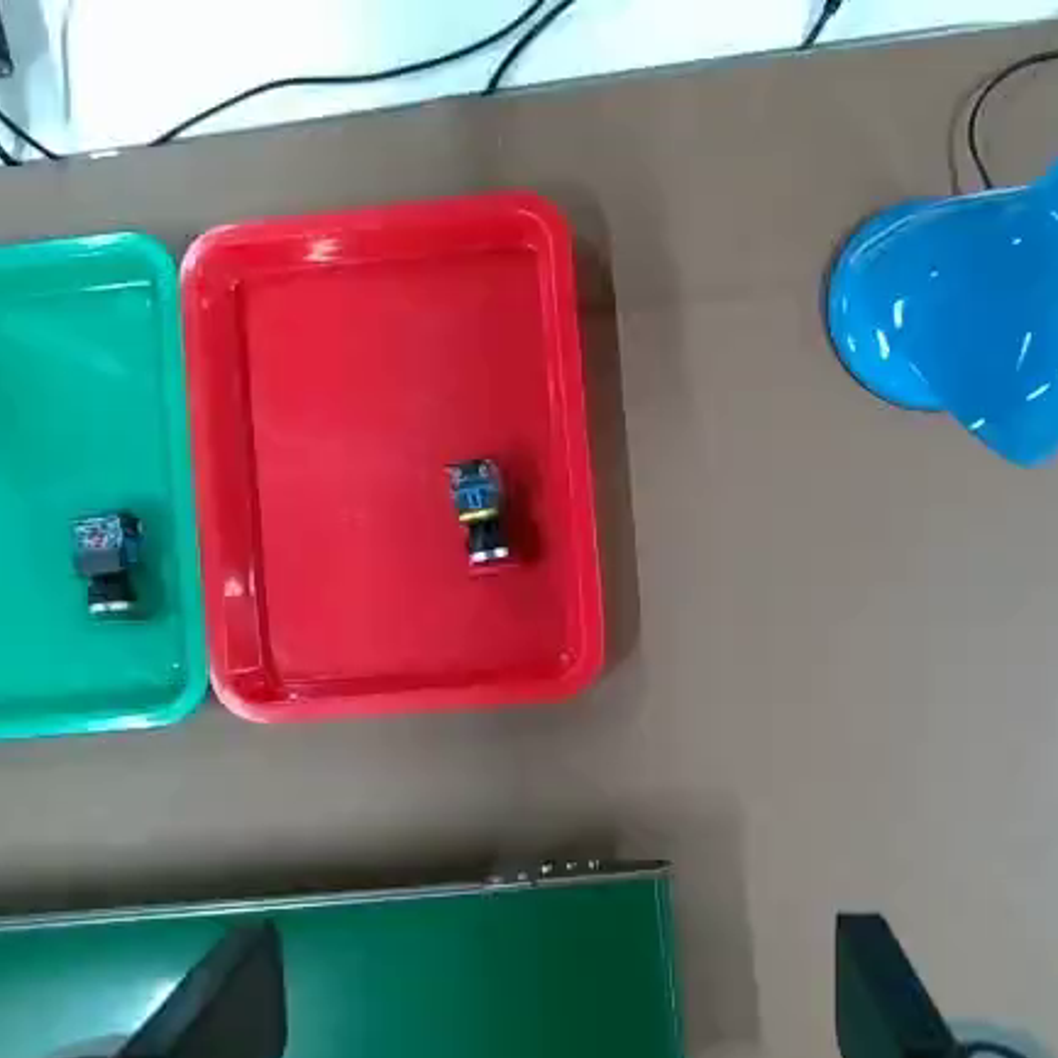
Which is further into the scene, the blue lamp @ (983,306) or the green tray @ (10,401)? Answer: the green tray
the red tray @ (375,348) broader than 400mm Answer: no
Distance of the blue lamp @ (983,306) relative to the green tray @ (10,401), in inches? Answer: around 25.6in
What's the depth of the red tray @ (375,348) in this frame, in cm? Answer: around 64.9cm
